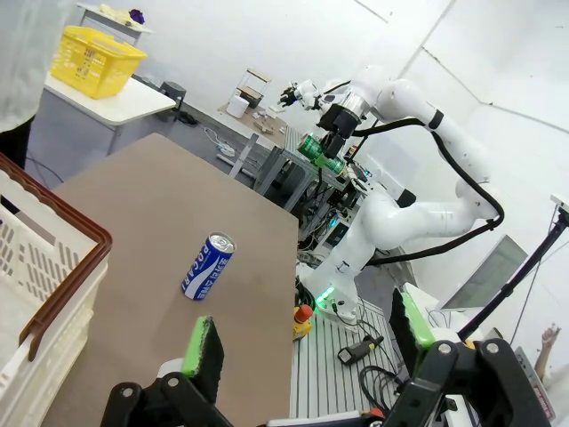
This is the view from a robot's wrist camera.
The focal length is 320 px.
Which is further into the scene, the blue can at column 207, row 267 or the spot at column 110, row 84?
The spot at column 110, row 84.
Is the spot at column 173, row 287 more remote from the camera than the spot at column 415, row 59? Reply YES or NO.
NO
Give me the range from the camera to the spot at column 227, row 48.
3.28 meters.
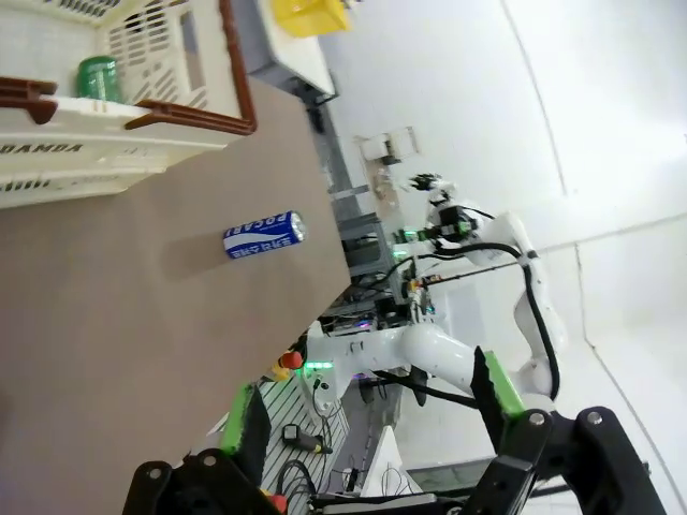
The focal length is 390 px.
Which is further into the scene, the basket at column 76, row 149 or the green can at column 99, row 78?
The green can.
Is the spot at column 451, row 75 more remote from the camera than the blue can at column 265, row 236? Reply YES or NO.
YES
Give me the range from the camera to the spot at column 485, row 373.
0.12 meters.
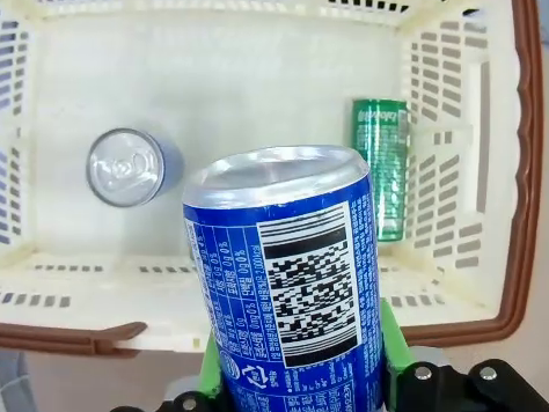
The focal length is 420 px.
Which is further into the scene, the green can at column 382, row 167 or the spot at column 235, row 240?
The green can at column 382, row 167.
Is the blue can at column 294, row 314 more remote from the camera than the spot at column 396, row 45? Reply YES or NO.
NO
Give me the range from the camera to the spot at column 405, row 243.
0.37 meters.
